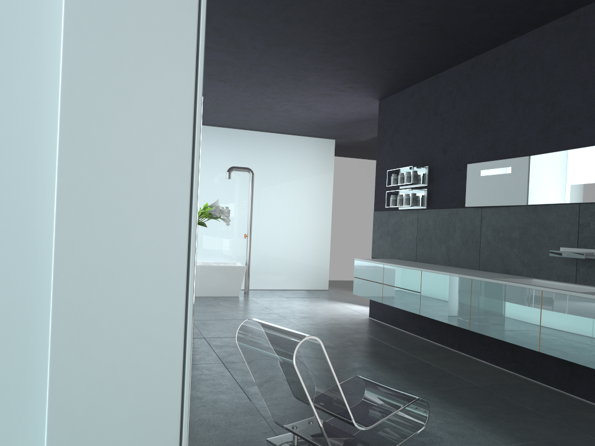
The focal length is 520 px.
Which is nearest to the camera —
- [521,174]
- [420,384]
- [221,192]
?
[420,384]

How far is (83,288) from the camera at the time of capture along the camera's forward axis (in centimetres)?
147

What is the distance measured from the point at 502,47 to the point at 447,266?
2769 millimetres

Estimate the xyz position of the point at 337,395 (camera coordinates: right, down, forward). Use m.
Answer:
(0.25, 1.00, 3.21)

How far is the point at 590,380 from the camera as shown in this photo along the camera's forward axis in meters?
4.80

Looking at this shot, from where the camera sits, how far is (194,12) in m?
1.56

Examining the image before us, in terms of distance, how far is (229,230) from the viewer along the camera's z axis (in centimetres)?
1205

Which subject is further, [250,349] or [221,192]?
[221,192]

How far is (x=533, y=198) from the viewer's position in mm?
5497

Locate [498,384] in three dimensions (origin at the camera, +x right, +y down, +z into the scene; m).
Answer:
(2.04, 1.53, 5.24)

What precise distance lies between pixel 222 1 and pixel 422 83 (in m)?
3.58

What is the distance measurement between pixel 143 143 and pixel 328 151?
37.8ft

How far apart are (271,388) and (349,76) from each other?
18.0 feet

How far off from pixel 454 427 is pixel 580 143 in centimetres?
301

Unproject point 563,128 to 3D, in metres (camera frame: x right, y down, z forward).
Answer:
(2.69, -1.07, 5.21)

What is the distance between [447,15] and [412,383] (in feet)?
12.5

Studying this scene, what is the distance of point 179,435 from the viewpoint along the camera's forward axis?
157 centimetres

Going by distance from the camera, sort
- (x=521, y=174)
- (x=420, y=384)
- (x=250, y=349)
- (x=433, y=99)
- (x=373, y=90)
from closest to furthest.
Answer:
(x=250, y=349), (x=420, y=384), (x=521, y=174), (x=433, y=99), (x=373, y=90)

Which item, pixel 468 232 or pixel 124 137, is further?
pixel 468 232

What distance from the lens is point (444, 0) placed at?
504cm

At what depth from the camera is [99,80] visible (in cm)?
147

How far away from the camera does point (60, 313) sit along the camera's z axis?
1.45m

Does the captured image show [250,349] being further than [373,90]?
No
